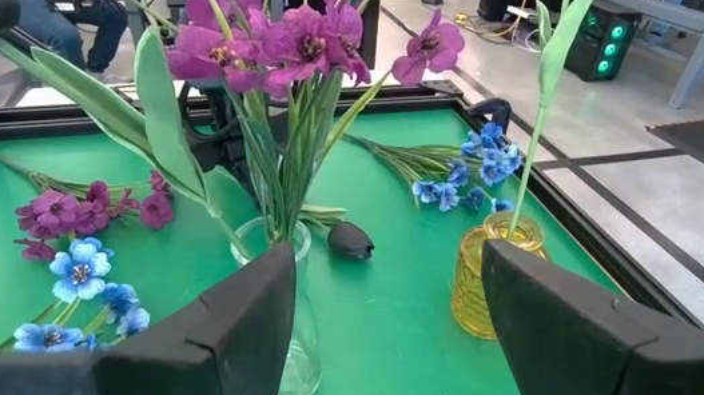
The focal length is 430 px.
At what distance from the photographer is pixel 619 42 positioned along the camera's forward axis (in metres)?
2.931

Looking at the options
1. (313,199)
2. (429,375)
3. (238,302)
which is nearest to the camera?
(238,302)

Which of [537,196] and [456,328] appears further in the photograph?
[537,196]

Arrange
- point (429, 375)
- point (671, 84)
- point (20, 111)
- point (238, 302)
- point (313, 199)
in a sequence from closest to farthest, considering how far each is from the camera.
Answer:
point (238, 302), point (429, 375), point (313, 199), point (20, 111), point (671, 84)

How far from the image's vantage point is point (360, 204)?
1.671 ft

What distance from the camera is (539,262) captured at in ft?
0.294

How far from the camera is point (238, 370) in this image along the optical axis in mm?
65

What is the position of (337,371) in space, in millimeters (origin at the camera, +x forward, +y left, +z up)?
(340, 12, -136)

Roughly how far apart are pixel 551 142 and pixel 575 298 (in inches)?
98.03

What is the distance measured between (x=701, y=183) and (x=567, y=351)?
2571mm

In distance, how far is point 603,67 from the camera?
3.015m

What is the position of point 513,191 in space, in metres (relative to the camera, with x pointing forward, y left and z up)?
(0.544, -0.201, 0.008)

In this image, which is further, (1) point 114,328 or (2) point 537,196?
(2) point 537,196

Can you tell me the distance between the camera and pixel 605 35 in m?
2.882

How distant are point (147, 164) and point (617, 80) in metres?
3.407

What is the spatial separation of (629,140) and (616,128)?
138 mm

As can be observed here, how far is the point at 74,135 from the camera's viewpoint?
1.975ft

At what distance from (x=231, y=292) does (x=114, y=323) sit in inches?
13.66

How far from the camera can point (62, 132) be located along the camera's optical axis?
23.53 inches

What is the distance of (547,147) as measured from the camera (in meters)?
2.281

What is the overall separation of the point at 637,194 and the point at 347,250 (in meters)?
2.019

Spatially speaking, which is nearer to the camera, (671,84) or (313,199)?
(313,199)

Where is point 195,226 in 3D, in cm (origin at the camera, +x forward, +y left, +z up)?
(46.6, 17.0, -3.1)
